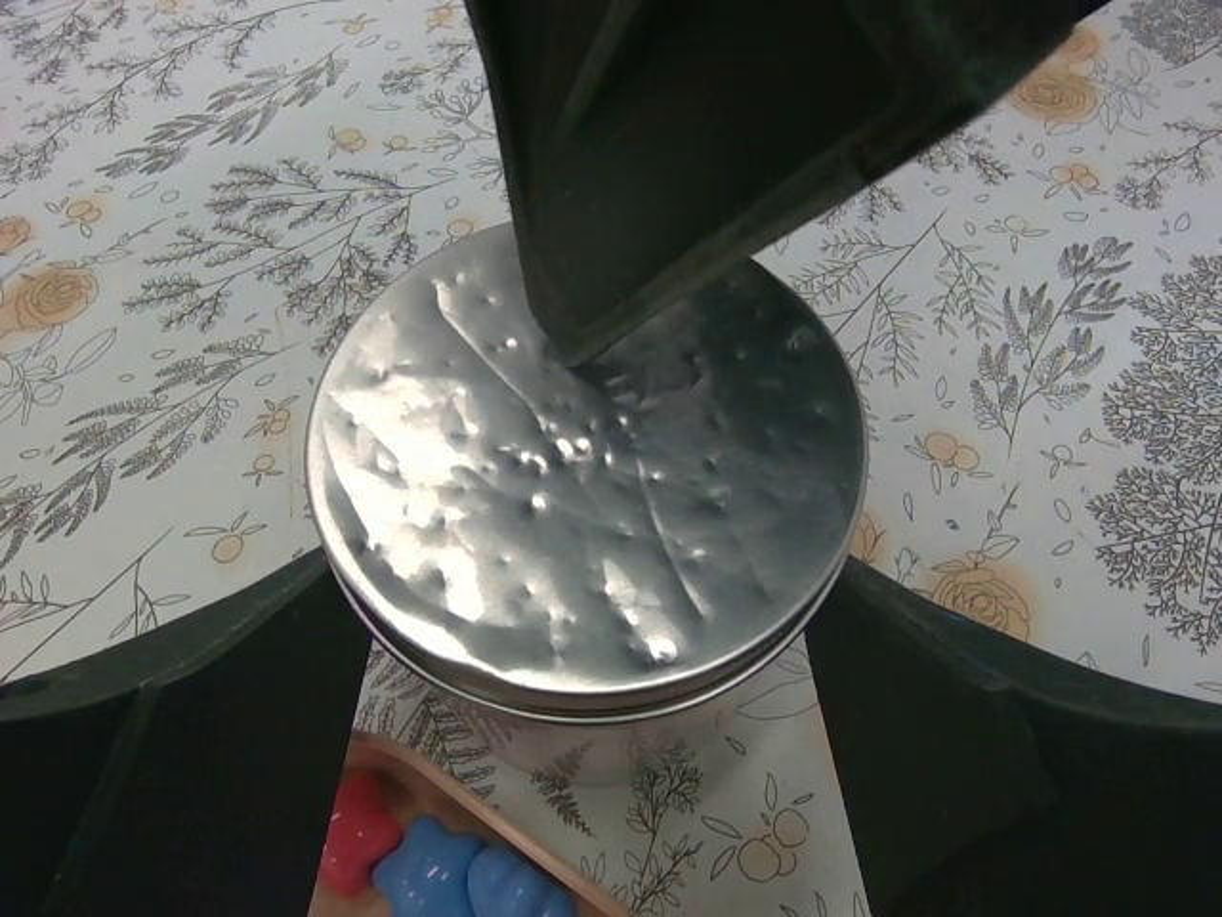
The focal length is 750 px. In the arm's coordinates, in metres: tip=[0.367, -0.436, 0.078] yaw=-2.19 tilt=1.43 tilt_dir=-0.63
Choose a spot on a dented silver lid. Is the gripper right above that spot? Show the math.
Dented silver lid: pixel (571, 497)
Spot straight below the gripper: (589, 556)
Error right in the image ≈ -0.004 m
Error up in the image ≈ -0.012 m (measured in the arm's xy plane; from this camera angle, the point appears above the landing spot)
Image right, in the arm's axes = (cos(yaw), sin(yaw)) = (cos(-2.19), sin(-2.19)) = (-0.580, -0.814)
Image up, in the arm's axes = (-sin(yaw), cos(yaw)) = (0.814, -0.580)
Move = error right × image right + error up × image up = -0.004 × (-0.580, -0.814) + (-0.012) × (0.814, -0.580) = (-0.007, 0.010) m
Goal = tip + move = (0.367, -0.436) + (-0.007, 0.010) = (0.360, -0.426) m
Distance to move = √((-0.007)² + 0.010²) = 0.012 m
Lined up (within 0.02 m)? 0.012 < 0.02, so yes
